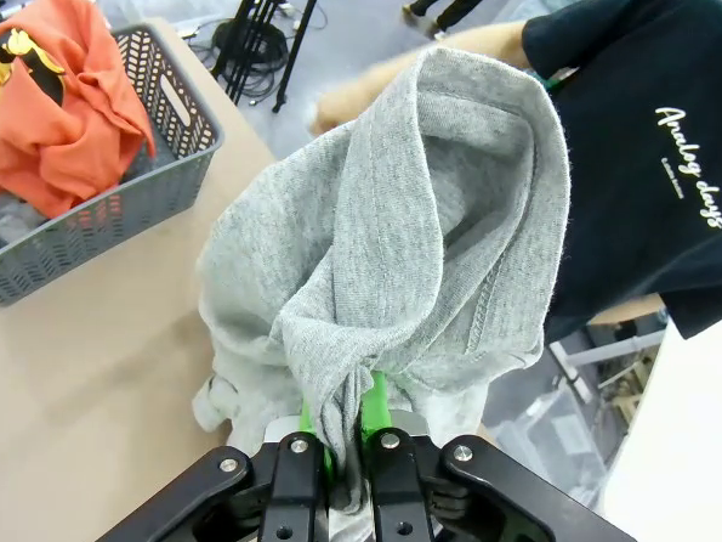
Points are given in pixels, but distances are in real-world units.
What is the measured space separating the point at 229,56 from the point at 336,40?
749 millimetres

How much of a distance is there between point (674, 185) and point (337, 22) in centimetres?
226.3

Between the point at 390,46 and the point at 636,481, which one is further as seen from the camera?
the point at 390,46

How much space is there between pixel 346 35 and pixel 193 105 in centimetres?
205.1

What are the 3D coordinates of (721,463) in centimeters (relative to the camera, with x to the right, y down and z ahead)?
(108.1, 55.8, 90.5)

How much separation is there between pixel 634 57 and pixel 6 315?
738 mm

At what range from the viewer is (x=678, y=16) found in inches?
12.60

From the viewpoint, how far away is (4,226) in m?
0.317

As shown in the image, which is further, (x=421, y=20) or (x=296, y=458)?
(x=421, y=20)

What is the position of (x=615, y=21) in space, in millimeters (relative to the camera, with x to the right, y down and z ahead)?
(290, -288, 388)

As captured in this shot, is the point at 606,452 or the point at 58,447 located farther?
the point at 606,452

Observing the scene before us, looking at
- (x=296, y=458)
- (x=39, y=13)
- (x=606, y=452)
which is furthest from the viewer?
(x=606, y=452)

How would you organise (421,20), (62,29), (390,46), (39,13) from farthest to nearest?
(421,20) > (390,46) > (62,29) > (39,13)

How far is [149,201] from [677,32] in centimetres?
58.6

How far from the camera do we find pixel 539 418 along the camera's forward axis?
1662 mm

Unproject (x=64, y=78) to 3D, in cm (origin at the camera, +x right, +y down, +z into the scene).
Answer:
(-26.1, -17.4, 30.3)

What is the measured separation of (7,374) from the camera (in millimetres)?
347

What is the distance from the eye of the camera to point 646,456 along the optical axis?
0.737 m

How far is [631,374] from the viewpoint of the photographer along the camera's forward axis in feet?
6.340

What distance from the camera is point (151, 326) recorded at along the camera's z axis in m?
0.441

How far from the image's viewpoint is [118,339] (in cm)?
41.8

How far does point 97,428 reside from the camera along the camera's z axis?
1.229ft

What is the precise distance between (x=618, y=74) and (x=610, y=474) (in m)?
0.681
